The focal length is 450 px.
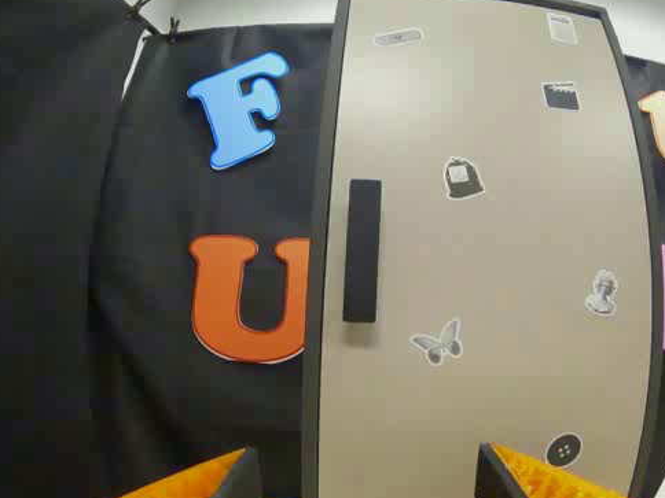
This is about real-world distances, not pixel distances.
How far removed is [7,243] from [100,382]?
0.406m

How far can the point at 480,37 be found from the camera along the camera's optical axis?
0.457 metres

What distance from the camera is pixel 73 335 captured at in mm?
822

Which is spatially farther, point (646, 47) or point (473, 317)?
point (646, 47)

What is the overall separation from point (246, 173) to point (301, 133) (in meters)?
0.161

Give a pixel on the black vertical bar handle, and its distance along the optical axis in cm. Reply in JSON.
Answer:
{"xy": [363, 250], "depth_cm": 40.3}

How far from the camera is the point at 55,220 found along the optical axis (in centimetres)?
80.8

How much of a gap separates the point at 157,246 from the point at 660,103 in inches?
52.37

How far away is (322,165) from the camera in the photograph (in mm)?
432

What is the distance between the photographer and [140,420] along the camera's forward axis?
34.28 inches

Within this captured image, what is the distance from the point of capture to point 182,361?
2.846 feet

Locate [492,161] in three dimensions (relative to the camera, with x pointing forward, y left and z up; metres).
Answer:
(0.422, -0.163, 0.104)

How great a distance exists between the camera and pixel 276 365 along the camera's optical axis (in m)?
0.834

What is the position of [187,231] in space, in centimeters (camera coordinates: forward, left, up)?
(93.3, 32.1, 4.5)

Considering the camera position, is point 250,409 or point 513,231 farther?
point 250,409

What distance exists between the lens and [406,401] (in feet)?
1.265

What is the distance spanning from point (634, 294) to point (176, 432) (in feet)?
2.976

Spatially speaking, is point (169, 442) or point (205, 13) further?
point (205, 13)
